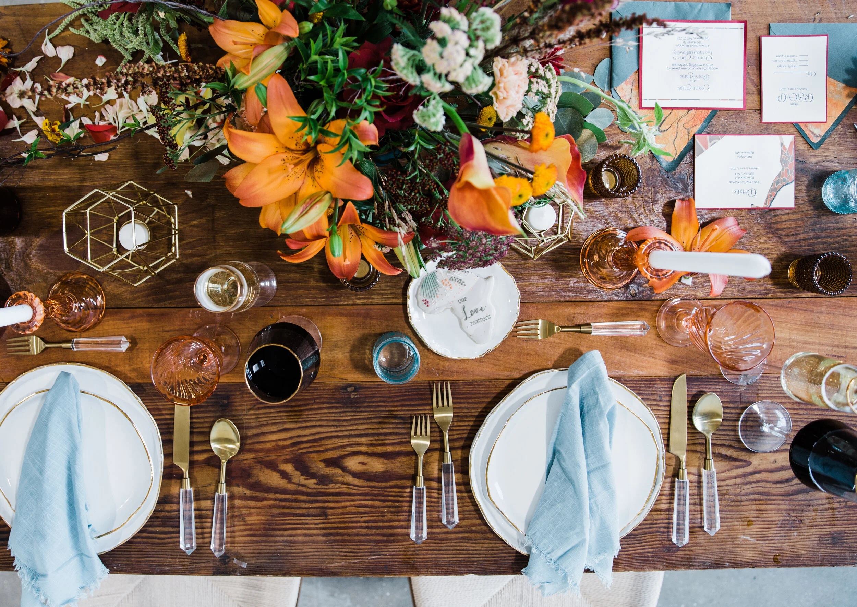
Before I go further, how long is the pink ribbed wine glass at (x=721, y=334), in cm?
I make the pink ribbed wine glass at (x=721, y=334) about 16.0 cm.
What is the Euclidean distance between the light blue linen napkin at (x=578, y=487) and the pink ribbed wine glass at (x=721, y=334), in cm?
approx 28.1 cm
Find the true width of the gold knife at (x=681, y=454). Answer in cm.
About 1.8 cm, judging by the image.
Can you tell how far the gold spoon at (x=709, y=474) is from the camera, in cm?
The depth is 81.9 cm.
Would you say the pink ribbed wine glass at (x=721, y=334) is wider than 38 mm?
Yep.
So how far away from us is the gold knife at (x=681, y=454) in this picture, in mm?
That's 821 mm.
